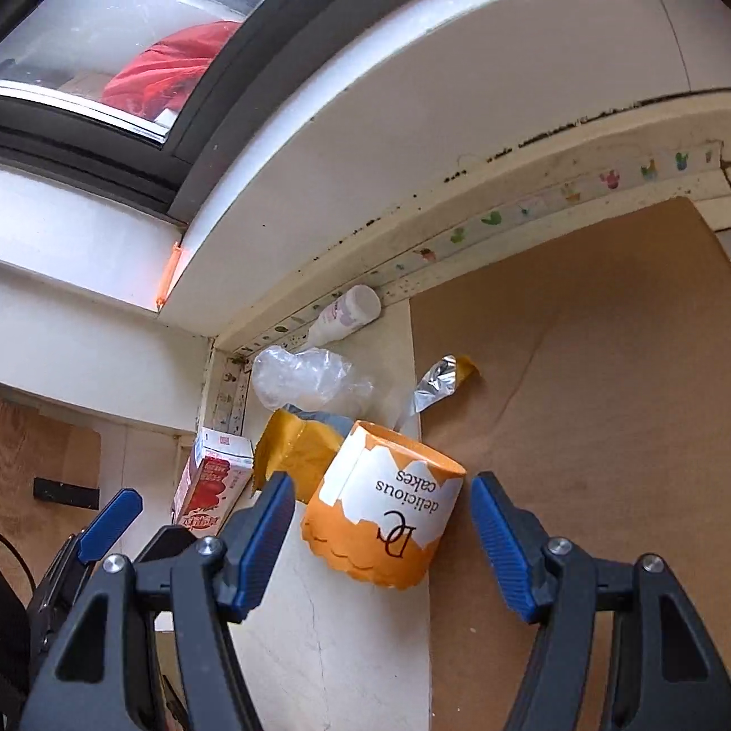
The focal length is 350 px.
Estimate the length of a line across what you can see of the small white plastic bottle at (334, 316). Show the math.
Real size ≈ 2.3 cm
Edges: (327, 305), (348, 336)
Size in pixels = √((348 − 327)² + (336 − 305)²) = 37 px
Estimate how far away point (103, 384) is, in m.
0.249
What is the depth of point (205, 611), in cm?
5.2
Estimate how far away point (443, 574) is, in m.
0.143
